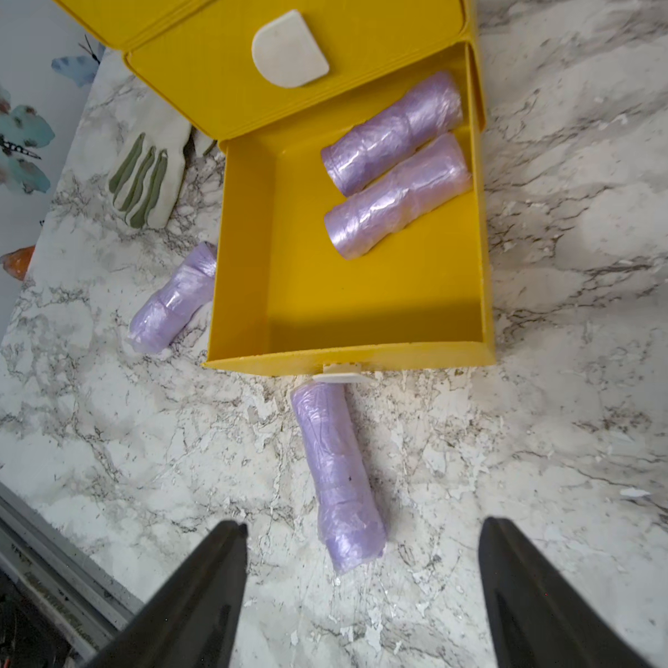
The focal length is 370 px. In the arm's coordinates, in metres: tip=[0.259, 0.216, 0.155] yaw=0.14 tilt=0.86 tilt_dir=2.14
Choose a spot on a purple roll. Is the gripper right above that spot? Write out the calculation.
Purple roll: at (386, 140)
Going straight down, the gripper lands at: (462, 494)
Offset right in the image ≈ -0.028 m
Offset up in the image ≈ 0.213 m
Image right, in the arm's axes = (cos(yaw), sin(yaw)) = (cos(0.14), sin(0.14)) = (0.990, 0.140)
Image up, in the arm's axes = (-sin(yaw), cos(yaw)) = (-0.140, 0.990)
Move = offset right · image right + offset up · image up = -0.028 · (0.990, 0.140) + 0.213 · (-0.140, 0.990) = (-0.058, 0.207) m
Target = tip + move = (0.259, 0.216) + (-0.058, 0.207) = (0.201, 0.423) m
Length of the move = √((-0.058)² + 0.207²) = 0.215 m
Lined up (within 0.02 m)? 0.215 ≥ 0.02, so no
